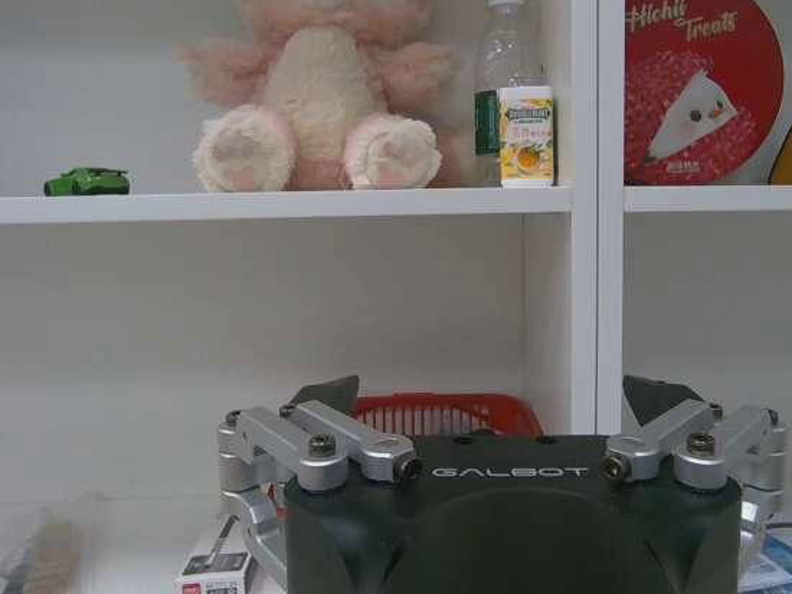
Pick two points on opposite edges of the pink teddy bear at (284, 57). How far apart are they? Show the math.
Actual size ≈ 23.8 cm
Opposite edges: (185, 59), (449, 54)
Apparent size = √((449 − 185)² + (59 − 54)²) = 264 px
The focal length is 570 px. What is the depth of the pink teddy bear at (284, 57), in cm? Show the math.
Distance from the camera = focal length × actual size / apparent size = 570 × 23.8 / 264 = 51.4 cm
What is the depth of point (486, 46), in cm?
49.4
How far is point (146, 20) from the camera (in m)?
0.602
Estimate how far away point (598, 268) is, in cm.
40.9
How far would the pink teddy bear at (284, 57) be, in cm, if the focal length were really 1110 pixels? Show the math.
Distance from the camera = focal length × actual size / apparent size = 1110 × 23.8 / 264 = 100.1 cm
